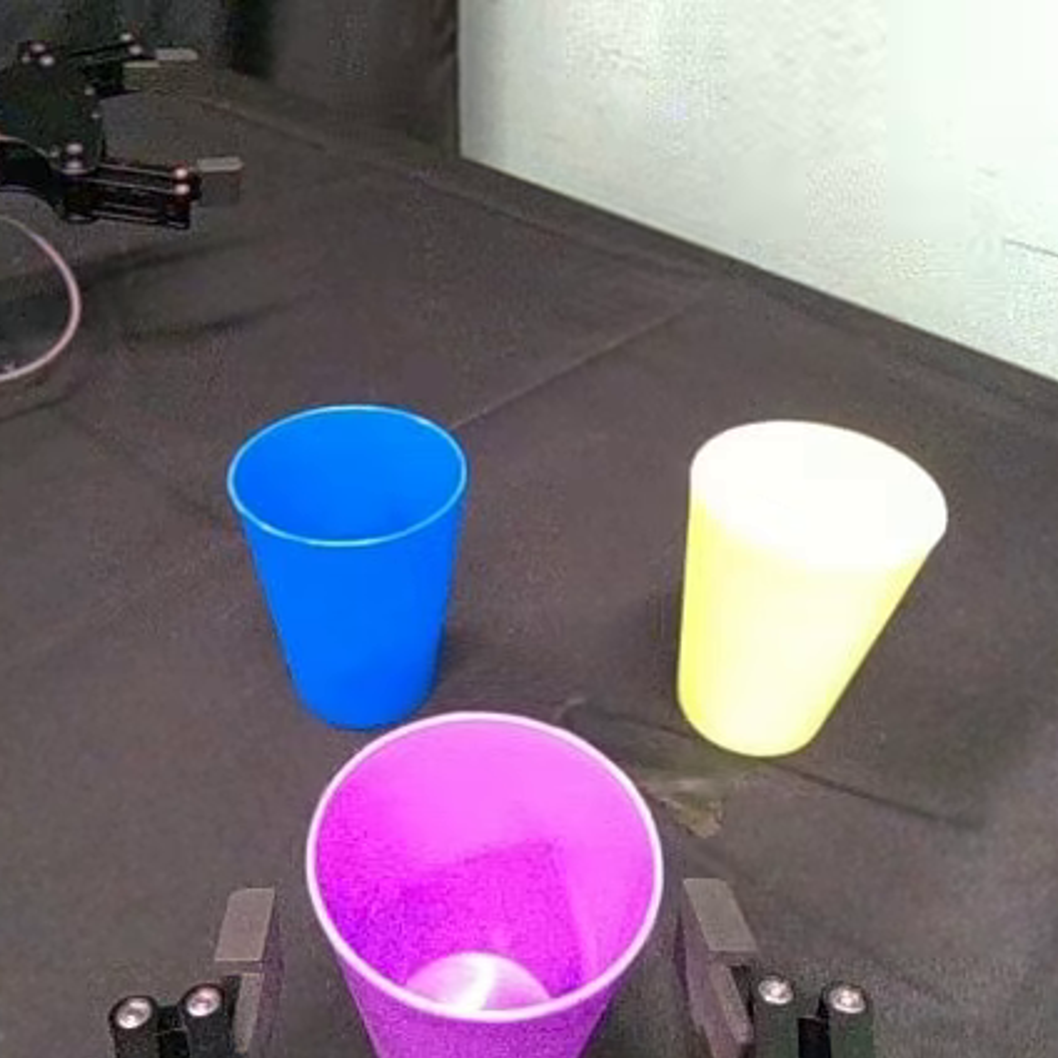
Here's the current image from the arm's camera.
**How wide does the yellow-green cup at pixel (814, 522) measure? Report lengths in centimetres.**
5.6

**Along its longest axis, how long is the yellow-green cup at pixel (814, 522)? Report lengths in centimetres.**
9.3

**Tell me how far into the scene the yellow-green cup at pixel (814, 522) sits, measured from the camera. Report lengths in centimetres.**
26.7

